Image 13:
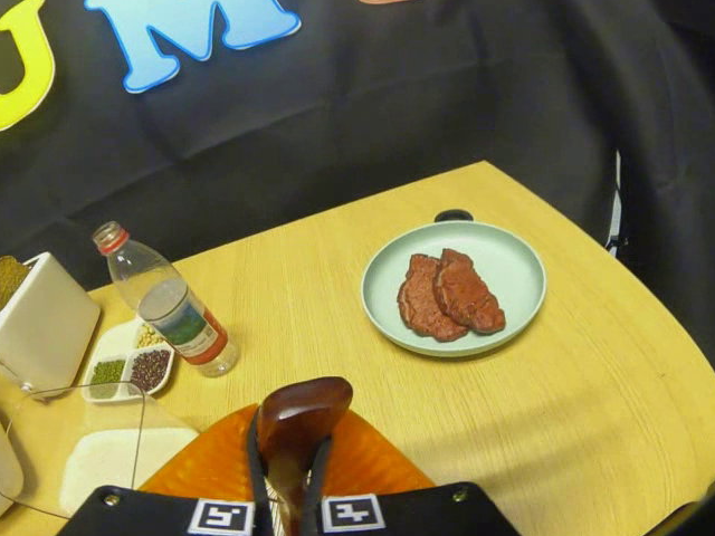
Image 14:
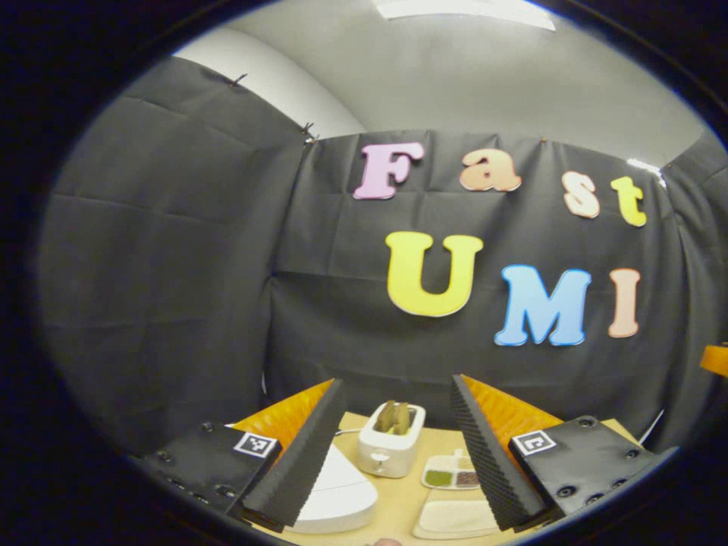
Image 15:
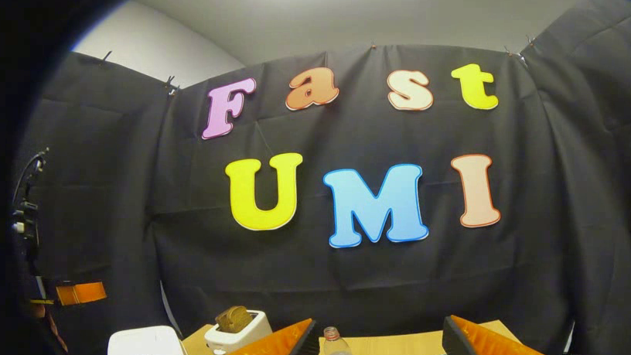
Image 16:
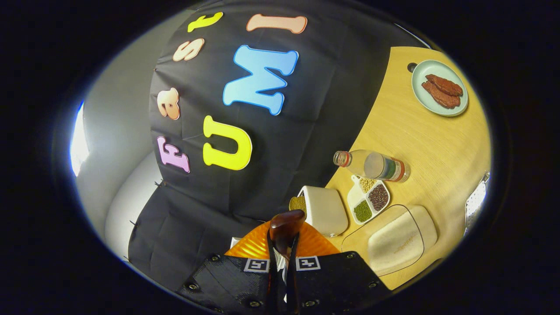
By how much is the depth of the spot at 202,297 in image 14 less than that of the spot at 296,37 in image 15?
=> 72.0 inches
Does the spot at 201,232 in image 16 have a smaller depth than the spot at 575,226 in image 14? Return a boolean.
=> false
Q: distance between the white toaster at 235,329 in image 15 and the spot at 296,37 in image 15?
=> around 108.0 inches
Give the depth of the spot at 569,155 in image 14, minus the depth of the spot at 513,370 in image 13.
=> 2.4 inches
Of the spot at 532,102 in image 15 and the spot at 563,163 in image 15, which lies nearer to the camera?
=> the spot at 563,163 in image 15
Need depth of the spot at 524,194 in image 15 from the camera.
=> around 27.6 inches
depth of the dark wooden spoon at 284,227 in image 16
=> around 3.8 inches
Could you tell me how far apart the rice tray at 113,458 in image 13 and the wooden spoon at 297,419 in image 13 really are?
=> around 14.5 inches
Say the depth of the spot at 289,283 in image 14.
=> around 22.7 inches
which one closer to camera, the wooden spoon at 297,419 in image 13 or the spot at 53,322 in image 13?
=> the wooden spoon at 297,419 in image 13
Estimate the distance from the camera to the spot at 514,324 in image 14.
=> around 15.4 inches
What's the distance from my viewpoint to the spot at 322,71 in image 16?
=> around 17.7 inches
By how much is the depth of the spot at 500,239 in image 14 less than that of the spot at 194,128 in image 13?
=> 4.8 inches
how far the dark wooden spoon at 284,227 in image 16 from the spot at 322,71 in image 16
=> around 23.8 inches
